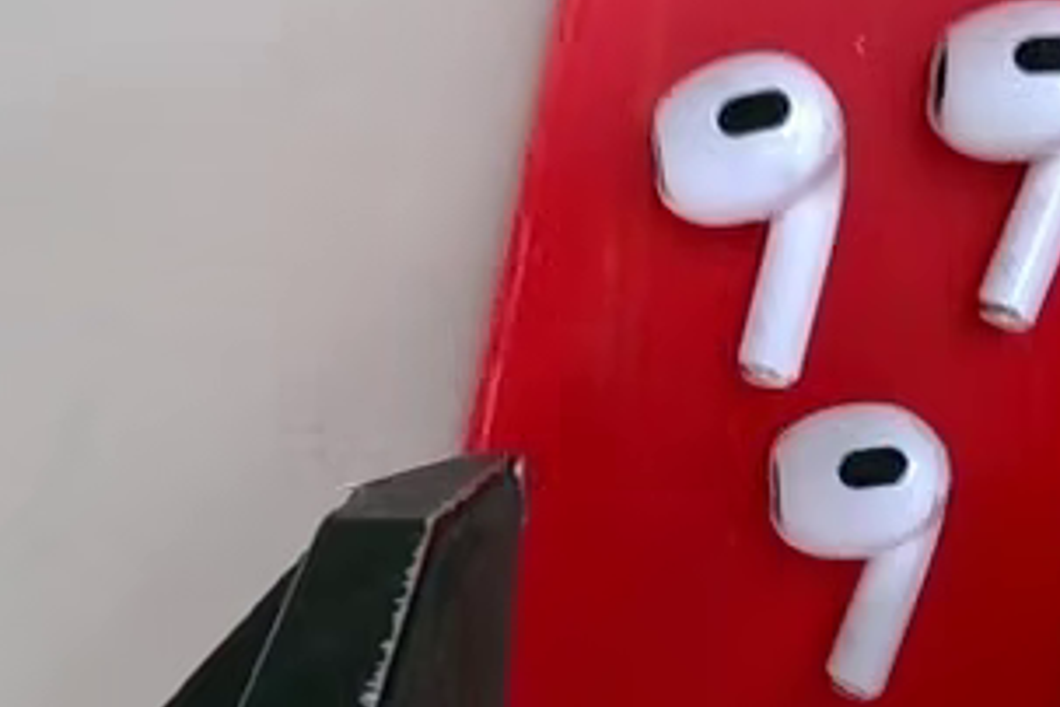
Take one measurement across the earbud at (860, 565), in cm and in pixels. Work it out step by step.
Real size ≈ 3.1 cm
Edge pixels: (860, 404), (860, 698)
Apparent size = 698 − 404 = 294 px
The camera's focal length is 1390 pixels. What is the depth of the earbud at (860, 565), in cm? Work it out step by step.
Depth = focal length × real size ÷ apparent size = 1390 × 3.1 ÷ 294 = 14.7 cm
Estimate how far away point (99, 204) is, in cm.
13.0
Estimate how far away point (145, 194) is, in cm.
13.0
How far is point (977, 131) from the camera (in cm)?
13.2
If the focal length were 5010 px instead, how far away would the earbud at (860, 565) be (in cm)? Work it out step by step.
Depth = focal length × real size ÷ apparent size = 5010 × 3.1 ÷ 294 = 52.8 cm
